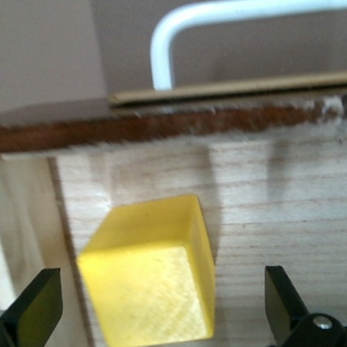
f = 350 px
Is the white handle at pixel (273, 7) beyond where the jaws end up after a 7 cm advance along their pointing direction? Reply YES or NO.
YES
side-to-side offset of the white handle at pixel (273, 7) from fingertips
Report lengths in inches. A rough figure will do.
right: 3
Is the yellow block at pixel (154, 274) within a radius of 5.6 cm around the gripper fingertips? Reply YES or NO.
YES
